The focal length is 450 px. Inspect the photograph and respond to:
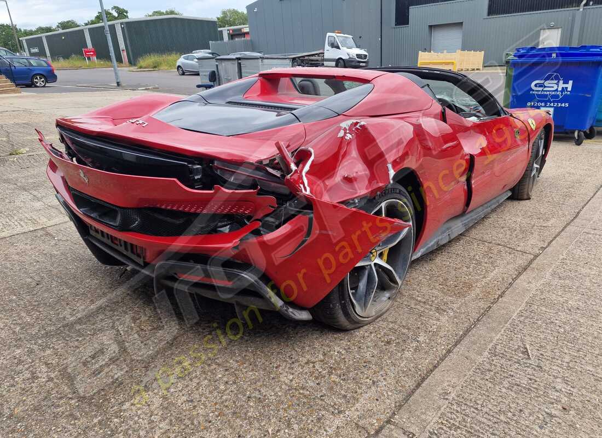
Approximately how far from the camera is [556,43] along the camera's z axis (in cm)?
2667

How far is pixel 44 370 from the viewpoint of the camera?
2.16 metres

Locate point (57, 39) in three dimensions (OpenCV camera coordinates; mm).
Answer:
(-31540, -23257, 58500)

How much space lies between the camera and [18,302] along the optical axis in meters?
2.79

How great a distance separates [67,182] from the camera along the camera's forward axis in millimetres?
2520

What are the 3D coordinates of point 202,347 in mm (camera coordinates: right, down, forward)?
(-504, 657, 2307)

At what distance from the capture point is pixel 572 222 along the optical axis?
12.9 ft

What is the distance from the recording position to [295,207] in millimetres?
1946

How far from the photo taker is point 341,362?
7.20ft

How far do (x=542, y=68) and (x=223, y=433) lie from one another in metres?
7.79

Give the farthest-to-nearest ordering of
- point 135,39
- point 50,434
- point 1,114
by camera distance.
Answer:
point 135,39
point 1,114
point 50,434

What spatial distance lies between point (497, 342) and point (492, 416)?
1.77 ft

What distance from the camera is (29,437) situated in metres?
1.78

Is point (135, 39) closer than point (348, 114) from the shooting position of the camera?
No

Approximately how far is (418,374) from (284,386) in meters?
0.63

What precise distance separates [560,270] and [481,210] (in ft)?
2.61

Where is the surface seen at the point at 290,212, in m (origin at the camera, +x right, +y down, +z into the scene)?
(-0.04, -0.03, 1.95)

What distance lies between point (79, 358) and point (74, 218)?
0.83 metres

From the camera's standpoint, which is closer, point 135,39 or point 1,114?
point 1,114

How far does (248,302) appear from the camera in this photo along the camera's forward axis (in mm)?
2080

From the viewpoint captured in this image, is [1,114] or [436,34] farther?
[436,34]

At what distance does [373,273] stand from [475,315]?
66 centimetres

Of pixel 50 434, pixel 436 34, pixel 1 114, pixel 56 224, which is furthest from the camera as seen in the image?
pixel 436 34
